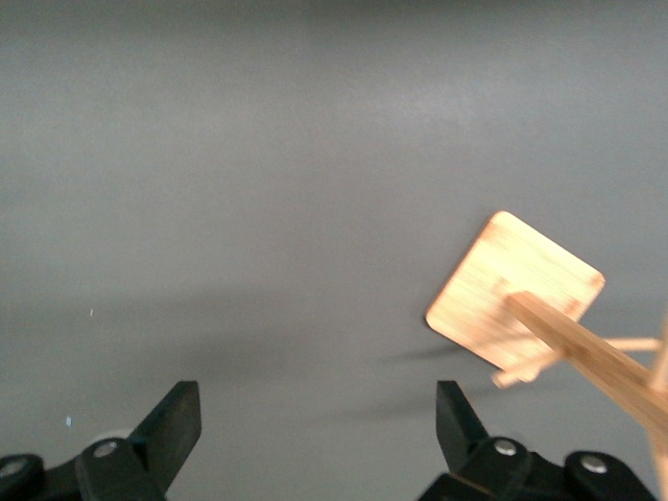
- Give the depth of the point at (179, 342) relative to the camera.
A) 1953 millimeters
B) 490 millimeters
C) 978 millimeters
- B)
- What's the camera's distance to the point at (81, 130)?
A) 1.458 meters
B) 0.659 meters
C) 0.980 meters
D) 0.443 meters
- D)
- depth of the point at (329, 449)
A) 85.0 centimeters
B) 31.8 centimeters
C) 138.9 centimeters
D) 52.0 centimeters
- D)
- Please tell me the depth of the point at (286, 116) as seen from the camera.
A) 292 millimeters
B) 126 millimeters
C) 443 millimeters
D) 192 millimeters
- C)
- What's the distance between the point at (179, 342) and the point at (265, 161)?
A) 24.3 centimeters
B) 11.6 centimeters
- A)
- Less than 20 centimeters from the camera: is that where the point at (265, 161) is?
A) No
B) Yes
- A)
